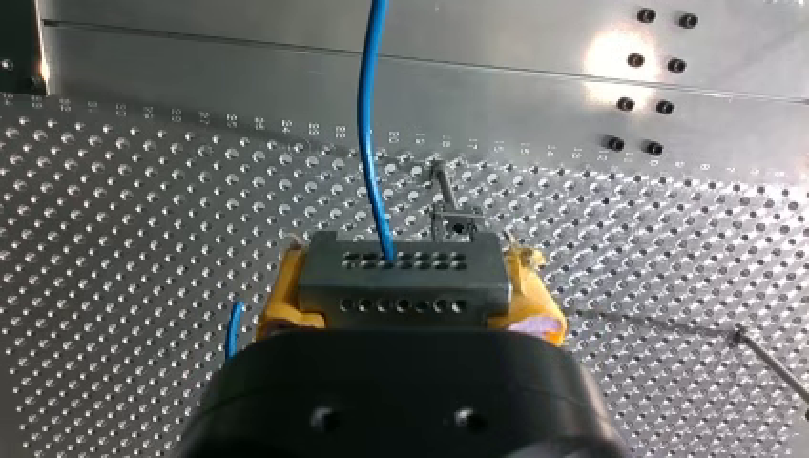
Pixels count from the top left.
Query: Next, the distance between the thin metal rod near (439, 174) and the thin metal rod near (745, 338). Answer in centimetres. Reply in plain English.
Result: Just about 30.5 cm.
